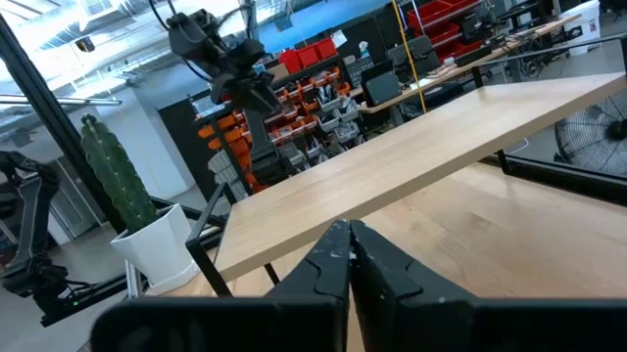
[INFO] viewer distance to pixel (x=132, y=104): 4252 mm
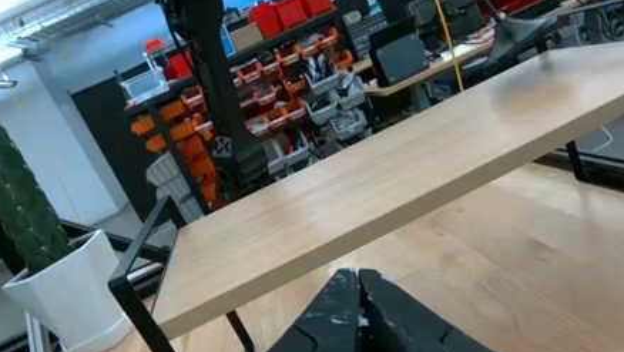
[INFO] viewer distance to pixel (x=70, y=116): 4255 mm
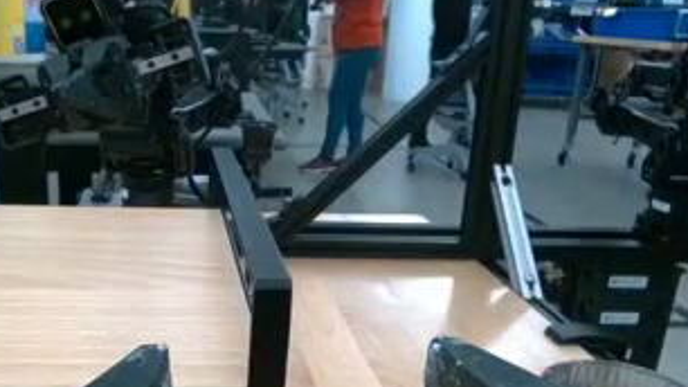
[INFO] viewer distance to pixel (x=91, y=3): 570 mm
